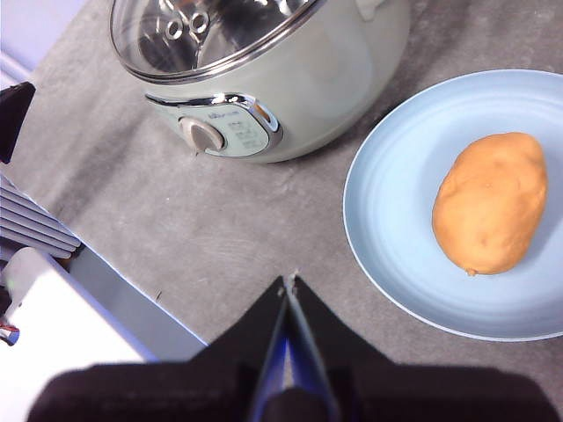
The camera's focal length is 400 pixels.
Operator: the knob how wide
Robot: I'd say 4 centimeters.
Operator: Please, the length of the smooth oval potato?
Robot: Approximately 9 centimeters.
